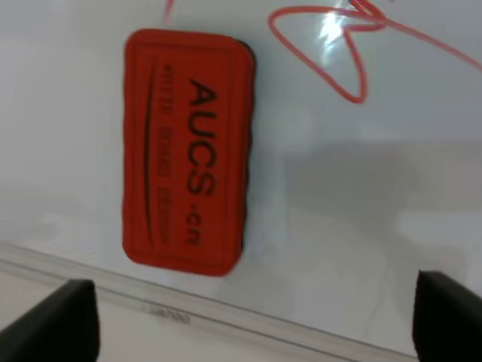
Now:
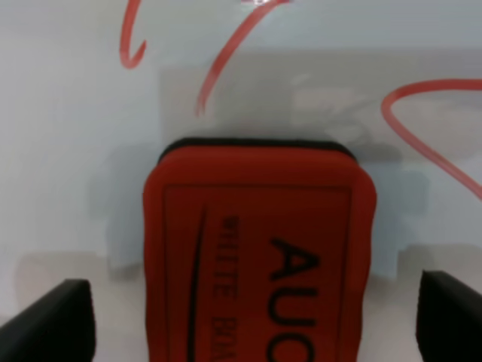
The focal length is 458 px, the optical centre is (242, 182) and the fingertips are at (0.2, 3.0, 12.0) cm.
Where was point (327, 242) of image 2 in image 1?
[220, 84]
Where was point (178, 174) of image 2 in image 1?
[138, 36]
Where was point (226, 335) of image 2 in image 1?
[166, 139]
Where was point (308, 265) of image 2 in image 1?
[210, 98]
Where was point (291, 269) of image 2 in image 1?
[201, 99]
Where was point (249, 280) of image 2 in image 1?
[178, 104]
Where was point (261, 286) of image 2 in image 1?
[184, 108]
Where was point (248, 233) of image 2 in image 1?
[177, 75]
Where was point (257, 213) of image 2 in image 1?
[182, 63]
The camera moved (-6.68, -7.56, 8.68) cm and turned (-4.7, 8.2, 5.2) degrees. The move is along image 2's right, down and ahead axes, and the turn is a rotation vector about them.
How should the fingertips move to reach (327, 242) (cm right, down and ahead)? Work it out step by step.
Match in image 1: (220, 84)
Lens distortion: small
Without the rotation = (220, 84) rotated by (4.7, -8.2, -5.2) degrees = (141, 47)
Parallax in y = 47 - 242 = -195 px
Pixels from centre = 47 - 182 = -135 px
Depth = (focal length * move down - pixels from centre * move ahead) / parallax = (458 * (-7.56) - (-135) * 8.68) / (-195) = (-3462.48 - (-1171.8)) / (-195) = -2290.68 / (-195) = 11.7 cm
Right of the camera = (x - centre x) * depth / focal length = (327 - 242) * 11.7 / 458 = 2.2 cm
Down from the camera = (y - centre y) * depth / focal length = (242 - 182) * 11.7 / 458 = 1.5 cm
From the fingertips = (right, down, depth) - fingertips = (2.2, 1.5, 11.7) - (0.2, 3.0, 12.0) = (2.0, -1.5, -0.3) cm
If I closed now, would that point be between the fingertips? maybe
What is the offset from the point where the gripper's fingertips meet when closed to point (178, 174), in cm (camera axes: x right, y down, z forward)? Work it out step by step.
Match in image 1: (138, 36)
Lens distortion: small
Without the rotation = (138, 36) rotated by (4.7, -8.2, -5.2) degrees = (46, -1)
Parallax in y = -1 - 174 = -175 px
Pixels from centre = -1 - 182 = -183 px
Depth = (focal length * move down - pixels from centre * move ahead) / parallax = (458 * (-7.56) - (-183) * 8.68) / (-175) = (-3462.48 - (-1588.44)) / (-175) = -1874.04 / (-175) = 10.7 cm
Right of the camera = (x - centre x) * depth / focal length = (178 - 242) * 10.7 / 458 = -1.5 cm
Down from the camera = (y - centre y) * depth / focal length = (174 - 182) * 10.7 / 458 = -0.2 cm
From the fingertips = (right, down, depth) - fingertips = (-1.5, -0.2, 10.7) - (0.2, 3.0, 12.0) = (-1.7, -3.2, -1.3) cm
If I closed now, would that point be between the fingertips? no
